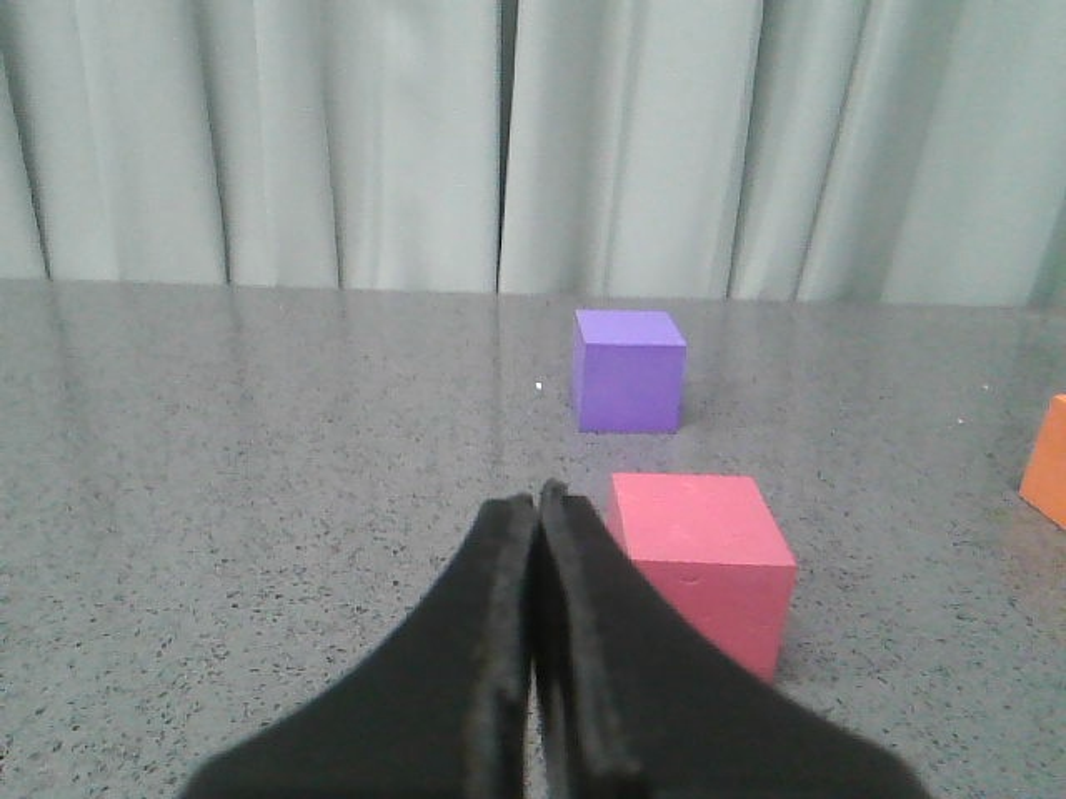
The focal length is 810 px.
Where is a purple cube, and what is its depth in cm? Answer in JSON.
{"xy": [627, 350], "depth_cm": 48.0}
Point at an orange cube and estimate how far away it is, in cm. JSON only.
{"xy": [1041, 478], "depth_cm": 43.5}
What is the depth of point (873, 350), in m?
0.647
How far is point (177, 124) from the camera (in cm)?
67.3
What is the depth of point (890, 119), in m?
0.700
